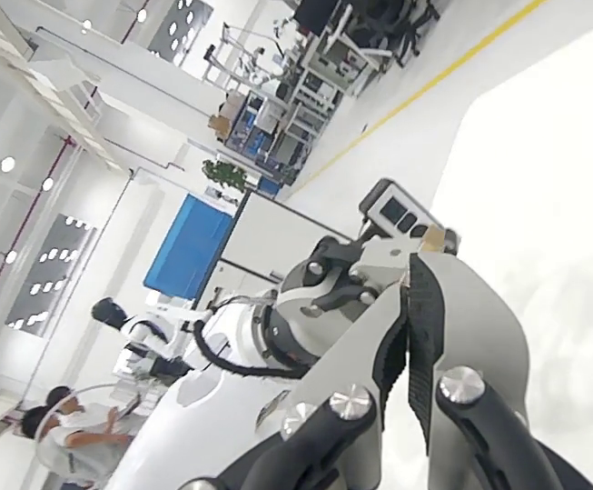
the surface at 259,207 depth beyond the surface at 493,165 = 1.65 meters
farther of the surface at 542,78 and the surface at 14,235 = The surface at 14,235
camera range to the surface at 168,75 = 5.56 meters
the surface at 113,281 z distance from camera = 6.38 meters
